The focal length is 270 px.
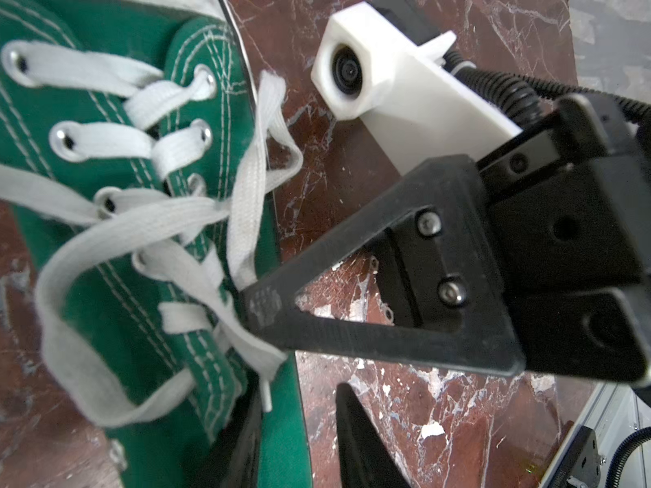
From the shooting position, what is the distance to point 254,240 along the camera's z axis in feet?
0.283

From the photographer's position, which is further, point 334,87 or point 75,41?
point 334,87

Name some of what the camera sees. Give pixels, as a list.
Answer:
- white lace (247,211)

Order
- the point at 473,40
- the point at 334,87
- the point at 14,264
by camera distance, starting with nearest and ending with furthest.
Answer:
1. the point at 14,264
2. the point at 334,87
3. the point at 473,40

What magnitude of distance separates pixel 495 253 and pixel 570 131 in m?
0.035

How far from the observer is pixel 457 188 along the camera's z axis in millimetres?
91

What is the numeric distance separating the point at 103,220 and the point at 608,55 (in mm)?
633

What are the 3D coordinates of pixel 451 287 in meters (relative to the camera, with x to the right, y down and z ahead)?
(0.039, 0.013, 0.090)

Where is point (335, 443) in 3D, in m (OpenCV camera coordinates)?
(0.005, 0.109, 0.162)

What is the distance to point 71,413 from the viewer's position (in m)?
0.093

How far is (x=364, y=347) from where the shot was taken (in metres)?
0.080

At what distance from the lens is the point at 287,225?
14.6cm

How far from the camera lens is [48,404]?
89 mm

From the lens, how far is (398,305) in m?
0.109

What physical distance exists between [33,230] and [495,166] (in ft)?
0.448

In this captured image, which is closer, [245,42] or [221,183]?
[221,183]

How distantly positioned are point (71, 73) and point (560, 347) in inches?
5.56

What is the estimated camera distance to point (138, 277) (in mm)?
73
